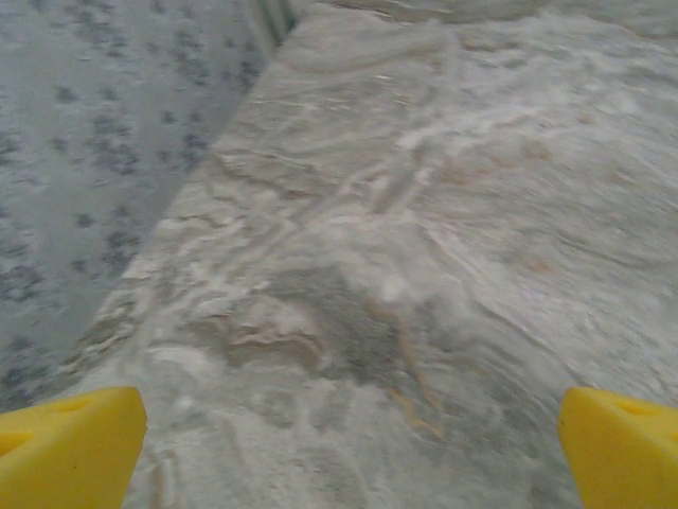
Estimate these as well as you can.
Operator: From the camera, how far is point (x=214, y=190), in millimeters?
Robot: Maybe 293 mm.
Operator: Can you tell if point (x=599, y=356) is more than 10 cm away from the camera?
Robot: yep
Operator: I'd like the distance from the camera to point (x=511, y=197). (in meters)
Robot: It's roughly 0.211 m from the lens.
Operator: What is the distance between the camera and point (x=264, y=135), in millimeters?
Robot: 314 mm from the camera.
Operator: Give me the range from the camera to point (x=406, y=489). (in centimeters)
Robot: It's about 15.0 cm away.
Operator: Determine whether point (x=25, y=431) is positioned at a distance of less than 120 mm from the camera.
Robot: yep
